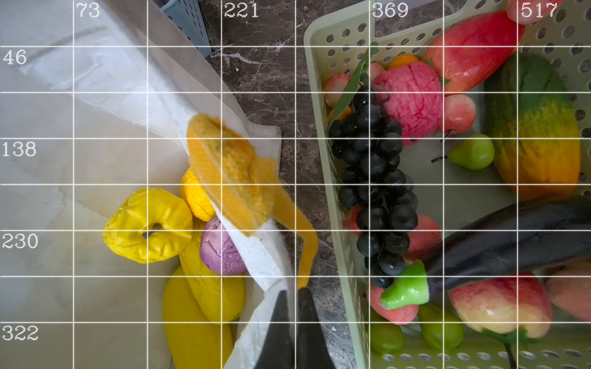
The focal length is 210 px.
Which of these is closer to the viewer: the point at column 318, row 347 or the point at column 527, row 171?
point at column 318, row 347
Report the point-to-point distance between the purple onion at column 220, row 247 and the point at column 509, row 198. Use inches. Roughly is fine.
11
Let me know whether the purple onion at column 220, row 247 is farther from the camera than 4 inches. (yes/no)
Yes
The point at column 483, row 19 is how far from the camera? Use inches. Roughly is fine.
7
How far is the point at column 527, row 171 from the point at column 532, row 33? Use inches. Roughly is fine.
5
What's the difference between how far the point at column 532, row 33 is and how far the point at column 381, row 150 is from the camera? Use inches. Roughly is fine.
1
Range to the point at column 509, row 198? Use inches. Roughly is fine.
8
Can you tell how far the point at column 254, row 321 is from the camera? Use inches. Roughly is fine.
3
